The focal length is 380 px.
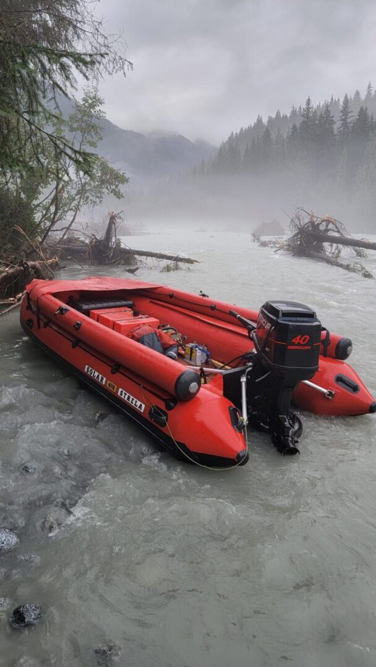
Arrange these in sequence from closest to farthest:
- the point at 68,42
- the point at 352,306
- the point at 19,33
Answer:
the point at 19,33 → the point at 68,42 → the point at 352,306

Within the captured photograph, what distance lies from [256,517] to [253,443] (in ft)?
2.90

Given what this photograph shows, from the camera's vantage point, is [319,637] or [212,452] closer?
[319,637]

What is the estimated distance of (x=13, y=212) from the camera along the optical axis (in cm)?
847

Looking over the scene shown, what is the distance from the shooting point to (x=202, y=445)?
2.81 meters

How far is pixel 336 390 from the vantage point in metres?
3.62

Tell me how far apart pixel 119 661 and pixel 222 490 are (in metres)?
1.24

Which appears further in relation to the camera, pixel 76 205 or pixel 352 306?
pixel 76 205

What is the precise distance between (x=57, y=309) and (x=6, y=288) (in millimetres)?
3759

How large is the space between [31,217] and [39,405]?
21.7 ft

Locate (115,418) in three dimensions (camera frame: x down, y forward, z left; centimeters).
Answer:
(81, 360, 69)

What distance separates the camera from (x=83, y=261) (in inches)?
552

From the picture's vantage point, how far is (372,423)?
3664mm

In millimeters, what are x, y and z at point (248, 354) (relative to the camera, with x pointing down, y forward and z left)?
(205, 3637, -579)

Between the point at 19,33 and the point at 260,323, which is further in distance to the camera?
the point at 19,33

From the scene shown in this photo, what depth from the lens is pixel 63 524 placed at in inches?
90.6

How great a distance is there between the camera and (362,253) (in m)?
16.0

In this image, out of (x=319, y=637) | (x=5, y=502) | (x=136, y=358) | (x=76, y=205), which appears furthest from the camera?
(x=76, y=205)

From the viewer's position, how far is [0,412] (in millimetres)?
3523

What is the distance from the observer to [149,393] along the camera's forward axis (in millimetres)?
3178

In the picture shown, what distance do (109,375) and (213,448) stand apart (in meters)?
1.29

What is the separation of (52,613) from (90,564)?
306mm

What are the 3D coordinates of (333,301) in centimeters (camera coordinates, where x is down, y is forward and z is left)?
(-75, 894, -342)
